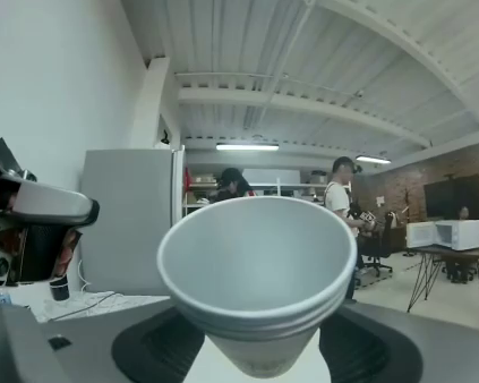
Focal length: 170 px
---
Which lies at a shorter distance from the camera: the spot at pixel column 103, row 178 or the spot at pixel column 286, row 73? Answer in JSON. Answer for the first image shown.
{"answer": "spot at pixel column 103, row 178"}
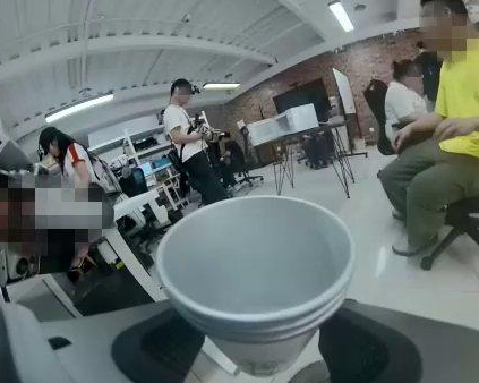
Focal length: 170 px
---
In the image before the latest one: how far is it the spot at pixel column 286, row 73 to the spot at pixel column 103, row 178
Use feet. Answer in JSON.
{"answer_ft": 7.3}
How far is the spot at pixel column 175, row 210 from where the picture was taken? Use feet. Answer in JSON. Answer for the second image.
{"answer_ft": 8.5}
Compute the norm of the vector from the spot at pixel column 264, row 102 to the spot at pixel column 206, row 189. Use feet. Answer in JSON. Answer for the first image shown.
{"answer_ft": 6.7}
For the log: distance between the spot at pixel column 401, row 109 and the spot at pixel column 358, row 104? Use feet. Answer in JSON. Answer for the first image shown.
{"answer_ft": 2.8}
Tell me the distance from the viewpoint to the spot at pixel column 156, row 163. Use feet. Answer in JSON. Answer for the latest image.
{"answer_ft": 11.4}
